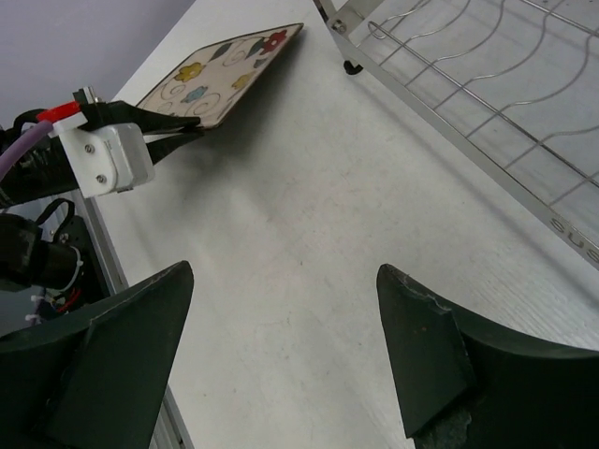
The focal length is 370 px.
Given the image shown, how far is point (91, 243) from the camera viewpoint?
1.777 feet

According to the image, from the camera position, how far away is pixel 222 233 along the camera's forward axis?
42.9 cm

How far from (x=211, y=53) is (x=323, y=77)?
7.61 inches

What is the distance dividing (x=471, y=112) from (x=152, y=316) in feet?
1.07

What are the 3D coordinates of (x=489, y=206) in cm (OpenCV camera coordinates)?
(15.6, -1.9, 29.8)

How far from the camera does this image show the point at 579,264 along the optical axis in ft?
0.84

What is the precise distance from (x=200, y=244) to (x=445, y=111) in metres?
0.30

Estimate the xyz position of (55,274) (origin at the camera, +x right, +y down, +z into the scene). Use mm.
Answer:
(-327, 60, 485)

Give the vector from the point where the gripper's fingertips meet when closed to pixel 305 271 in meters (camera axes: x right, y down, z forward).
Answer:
(0.012, 0.025, 0.211)

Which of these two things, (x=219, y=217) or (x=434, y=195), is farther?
(x=219, y=217)

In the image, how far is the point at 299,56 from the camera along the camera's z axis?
1.517 feet

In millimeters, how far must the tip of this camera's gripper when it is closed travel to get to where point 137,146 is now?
165

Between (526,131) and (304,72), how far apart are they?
0.26 m

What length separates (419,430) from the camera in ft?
0.32

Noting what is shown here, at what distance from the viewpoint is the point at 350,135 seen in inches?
15.22

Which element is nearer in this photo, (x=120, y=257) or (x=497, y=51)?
(x=497, y=51)

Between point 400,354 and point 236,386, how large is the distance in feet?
0.93

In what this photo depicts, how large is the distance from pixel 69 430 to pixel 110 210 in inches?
21.40

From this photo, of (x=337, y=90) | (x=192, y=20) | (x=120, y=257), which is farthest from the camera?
(x=192, y=20)

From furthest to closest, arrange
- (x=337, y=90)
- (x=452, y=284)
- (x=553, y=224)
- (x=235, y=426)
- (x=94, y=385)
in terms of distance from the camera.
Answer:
(x=337, y=90) → (x=235, y=426) → (x=452, y=284) → (x=553, y=224) → (x=94, y=385)

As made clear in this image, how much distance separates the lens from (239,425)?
0.34m

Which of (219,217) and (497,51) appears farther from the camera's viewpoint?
(219,217)

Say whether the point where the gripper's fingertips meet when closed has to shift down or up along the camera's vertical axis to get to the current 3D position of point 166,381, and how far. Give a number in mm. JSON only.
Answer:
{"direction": "down", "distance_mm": 34}

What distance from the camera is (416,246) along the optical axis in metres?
0.32

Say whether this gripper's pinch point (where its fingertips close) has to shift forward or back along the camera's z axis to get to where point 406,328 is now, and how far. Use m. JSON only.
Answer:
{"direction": "back", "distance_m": 0.040}

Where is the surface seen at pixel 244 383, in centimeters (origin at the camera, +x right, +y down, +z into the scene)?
(-5.3, 14.9, 35.4)

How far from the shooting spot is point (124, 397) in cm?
9.2
